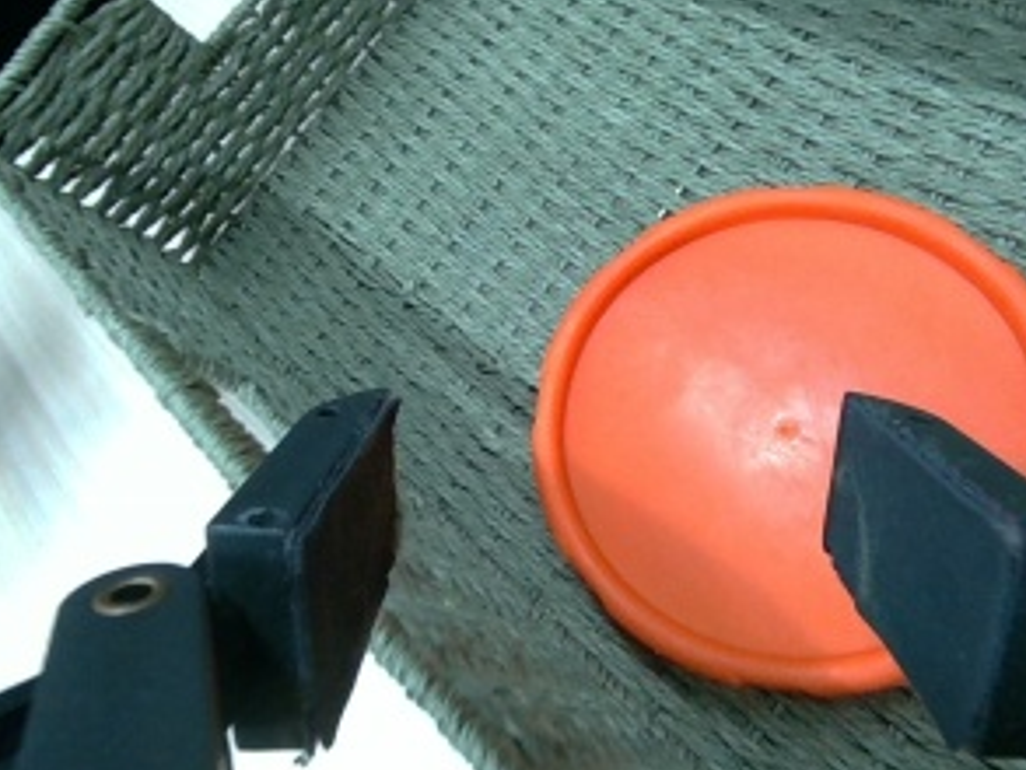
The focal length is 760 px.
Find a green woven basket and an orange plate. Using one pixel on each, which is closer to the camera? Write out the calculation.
Green woven basket: pixel (330, 194), depth ≈ 35.2 cm
Orange plate: pixel (800, 295), depth ≈ 22.9 cm
Comparison: 22.9 < 35.2
Answer: orange plate
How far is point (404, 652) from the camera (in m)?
0.13
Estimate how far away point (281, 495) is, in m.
0.07
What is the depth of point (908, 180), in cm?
24.7
